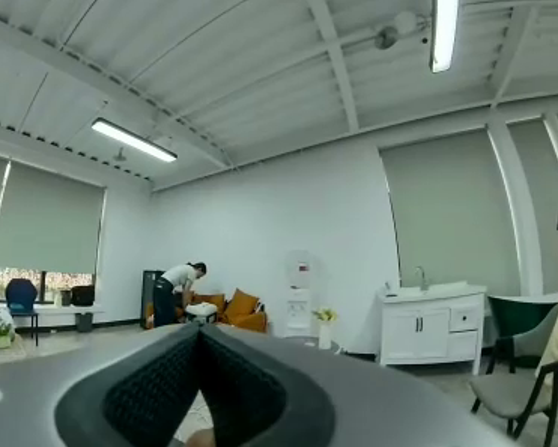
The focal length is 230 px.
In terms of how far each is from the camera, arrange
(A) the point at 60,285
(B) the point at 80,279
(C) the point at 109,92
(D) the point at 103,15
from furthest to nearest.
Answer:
(B) the point at 80,279, (A) the point at 60,285, (C) the point at 109,92, (D) the point at 103,15

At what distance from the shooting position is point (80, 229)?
107.98 inches

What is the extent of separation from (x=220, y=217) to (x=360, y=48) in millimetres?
2827

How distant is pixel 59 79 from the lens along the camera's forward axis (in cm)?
116.5

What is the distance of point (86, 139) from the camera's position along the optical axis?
2.268 meters

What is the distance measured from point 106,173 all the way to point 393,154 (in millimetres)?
4475

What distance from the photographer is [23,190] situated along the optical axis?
1.880m

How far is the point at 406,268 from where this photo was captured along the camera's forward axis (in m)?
2.689

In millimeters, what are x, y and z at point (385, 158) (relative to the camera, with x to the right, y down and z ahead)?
(1406, -803, 2946)

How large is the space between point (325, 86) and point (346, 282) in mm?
2183

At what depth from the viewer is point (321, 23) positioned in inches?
53.27

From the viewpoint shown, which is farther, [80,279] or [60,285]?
[80,279]

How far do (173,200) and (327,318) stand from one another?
3.349 m

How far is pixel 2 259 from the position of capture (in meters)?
1.570

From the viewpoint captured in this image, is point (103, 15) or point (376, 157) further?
point (376, 157)

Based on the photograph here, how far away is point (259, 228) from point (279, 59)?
6.990 feet

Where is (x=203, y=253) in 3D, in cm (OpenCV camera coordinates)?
(-118.6, 50.0, 350.2)

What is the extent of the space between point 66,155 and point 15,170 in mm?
849

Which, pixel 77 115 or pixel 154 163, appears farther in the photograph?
pixel 154 163

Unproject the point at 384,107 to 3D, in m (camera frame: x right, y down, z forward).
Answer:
(1.370, -1.379, 2.693)

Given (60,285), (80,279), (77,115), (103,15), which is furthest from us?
(80,279)

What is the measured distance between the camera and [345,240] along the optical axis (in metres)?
2.879

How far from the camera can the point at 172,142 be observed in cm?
285.9
